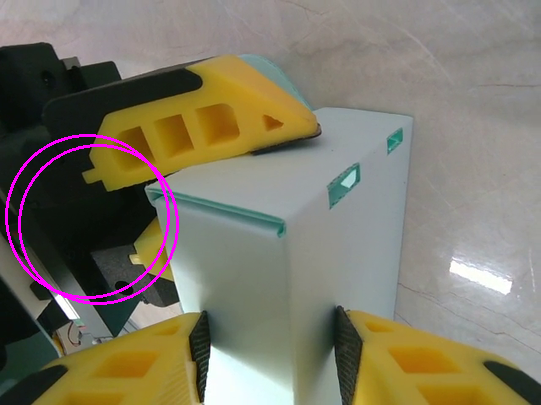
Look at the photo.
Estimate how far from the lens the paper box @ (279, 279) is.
6.9 cm
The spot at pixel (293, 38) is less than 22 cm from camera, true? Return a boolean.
true
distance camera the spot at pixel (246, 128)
9.1 cm
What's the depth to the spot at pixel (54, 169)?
8.8 cm
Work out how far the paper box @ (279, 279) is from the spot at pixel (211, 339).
3.8 cm
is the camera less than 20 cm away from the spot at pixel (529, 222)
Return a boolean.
true
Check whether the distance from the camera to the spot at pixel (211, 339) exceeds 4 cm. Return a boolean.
true
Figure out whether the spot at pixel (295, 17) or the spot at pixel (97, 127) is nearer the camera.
the spot at pixel (97, 127)
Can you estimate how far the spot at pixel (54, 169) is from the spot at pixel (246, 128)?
5.3 cm
